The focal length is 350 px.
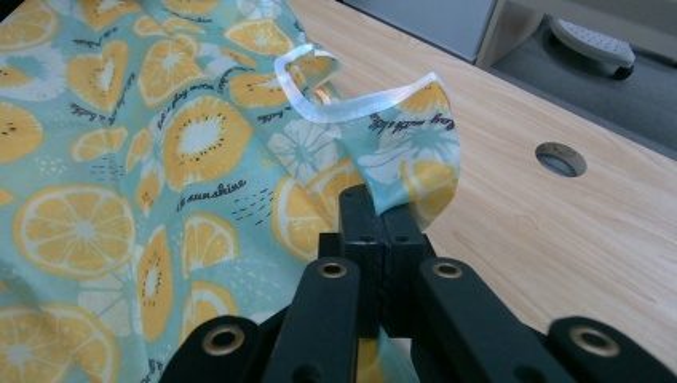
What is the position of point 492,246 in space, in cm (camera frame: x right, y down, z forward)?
(12.7, 4.6, 28.4)

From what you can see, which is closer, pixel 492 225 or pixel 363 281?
pixel 363 281

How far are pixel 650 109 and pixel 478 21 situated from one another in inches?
29.89

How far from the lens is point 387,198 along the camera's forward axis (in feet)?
0.324

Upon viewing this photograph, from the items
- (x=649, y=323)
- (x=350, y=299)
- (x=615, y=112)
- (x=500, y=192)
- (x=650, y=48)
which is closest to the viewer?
(x=350, y=299)

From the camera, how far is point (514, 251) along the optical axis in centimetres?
28.1

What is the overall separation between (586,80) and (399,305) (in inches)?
70.34

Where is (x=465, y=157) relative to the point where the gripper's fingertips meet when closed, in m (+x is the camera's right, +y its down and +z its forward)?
(0.119, -0.040, 0.234)

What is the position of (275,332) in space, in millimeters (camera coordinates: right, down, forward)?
(-12, 26, 64)

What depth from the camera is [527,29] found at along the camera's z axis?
1584 millimetres

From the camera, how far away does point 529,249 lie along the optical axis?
0.927 ft

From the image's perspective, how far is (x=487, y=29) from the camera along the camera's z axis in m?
1.312

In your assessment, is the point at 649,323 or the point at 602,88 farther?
the point at 602,88

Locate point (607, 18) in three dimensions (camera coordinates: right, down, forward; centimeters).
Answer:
(84.5, -54.2, 108.0)

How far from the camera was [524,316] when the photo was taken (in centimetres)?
24.8

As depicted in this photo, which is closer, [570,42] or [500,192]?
[500,192]

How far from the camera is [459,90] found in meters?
0.419

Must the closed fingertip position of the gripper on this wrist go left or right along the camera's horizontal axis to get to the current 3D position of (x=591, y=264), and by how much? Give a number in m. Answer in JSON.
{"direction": "right", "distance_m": 0.194}

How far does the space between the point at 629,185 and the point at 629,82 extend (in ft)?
5.058

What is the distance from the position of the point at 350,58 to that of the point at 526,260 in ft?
1.056

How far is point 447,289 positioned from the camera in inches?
2.54

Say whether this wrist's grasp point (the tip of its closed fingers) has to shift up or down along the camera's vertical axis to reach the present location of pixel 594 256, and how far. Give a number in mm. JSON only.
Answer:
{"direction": "down", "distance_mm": 46}

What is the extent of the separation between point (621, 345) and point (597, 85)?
1786 millimetres

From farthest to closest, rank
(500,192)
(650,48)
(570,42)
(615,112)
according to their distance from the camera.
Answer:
(570,42)
(615,112)
(650,48)
(500,192)

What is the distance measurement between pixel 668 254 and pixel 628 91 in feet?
5.001

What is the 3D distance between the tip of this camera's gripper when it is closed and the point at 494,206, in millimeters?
237

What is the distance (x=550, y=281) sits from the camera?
26.5 centimetres
